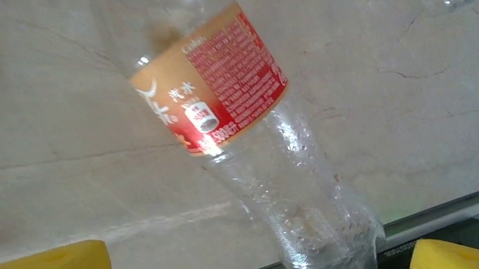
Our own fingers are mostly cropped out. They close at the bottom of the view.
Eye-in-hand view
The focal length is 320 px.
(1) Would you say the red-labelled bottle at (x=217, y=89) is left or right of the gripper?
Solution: left
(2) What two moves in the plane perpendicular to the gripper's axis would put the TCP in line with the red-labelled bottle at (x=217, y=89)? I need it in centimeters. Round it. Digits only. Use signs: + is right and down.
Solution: (-2, -3)
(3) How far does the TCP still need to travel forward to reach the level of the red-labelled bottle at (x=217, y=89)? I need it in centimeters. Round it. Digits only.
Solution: 6
